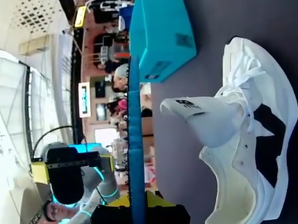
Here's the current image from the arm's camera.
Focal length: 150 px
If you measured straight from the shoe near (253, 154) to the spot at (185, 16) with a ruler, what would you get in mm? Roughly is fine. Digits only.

418

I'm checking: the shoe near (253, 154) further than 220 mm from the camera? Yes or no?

No

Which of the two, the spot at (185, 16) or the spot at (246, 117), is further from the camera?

spot at (185, 16)

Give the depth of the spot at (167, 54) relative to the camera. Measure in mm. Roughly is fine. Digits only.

381

